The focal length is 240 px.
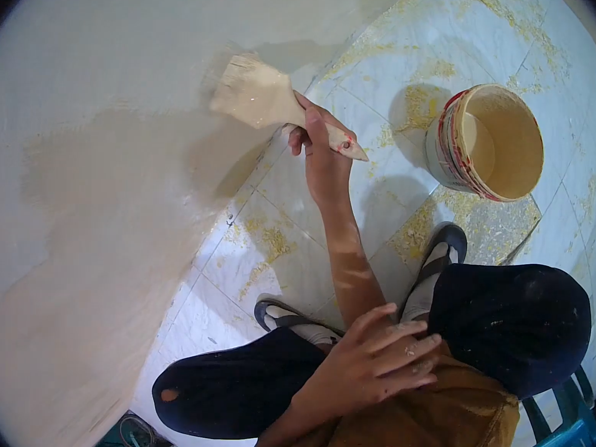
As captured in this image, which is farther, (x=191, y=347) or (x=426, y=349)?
(x=191, y=347)

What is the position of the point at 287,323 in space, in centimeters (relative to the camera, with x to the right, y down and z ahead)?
(-2.5, 24.0, 53.1)

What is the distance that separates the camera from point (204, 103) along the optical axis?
0.772 feet

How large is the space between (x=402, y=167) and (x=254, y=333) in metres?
0.586

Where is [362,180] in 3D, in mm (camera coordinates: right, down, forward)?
(132, -90, 472)

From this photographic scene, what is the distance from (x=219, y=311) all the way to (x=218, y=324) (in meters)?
0.053

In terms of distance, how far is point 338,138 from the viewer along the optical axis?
0.251 m

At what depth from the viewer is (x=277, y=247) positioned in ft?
1.800

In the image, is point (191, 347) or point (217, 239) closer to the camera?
point (217, 239)

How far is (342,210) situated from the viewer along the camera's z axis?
300mm

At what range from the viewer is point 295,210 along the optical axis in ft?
1.716

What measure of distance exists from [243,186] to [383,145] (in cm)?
32.4

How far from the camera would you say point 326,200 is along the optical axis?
0.298m

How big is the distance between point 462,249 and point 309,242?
0.358m

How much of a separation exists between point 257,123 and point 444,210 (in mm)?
417

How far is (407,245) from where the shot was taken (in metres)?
0.472

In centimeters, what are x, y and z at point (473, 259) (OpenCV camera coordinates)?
(42.2, 8.3, 45.0)

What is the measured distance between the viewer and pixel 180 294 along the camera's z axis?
2.217 feet

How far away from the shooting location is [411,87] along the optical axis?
0.399m

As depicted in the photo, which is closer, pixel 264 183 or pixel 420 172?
pixel 420 172

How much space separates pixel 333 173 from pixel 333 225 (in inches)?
3.15

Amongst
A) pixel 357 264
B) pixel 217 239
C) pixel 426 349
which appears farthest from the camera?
pixel 217 239

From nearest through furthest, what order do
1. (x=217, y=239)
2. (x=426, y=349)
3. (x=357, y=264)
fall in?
(x=426, y=349)
(x=357, y=264)
(x=217, y=239)
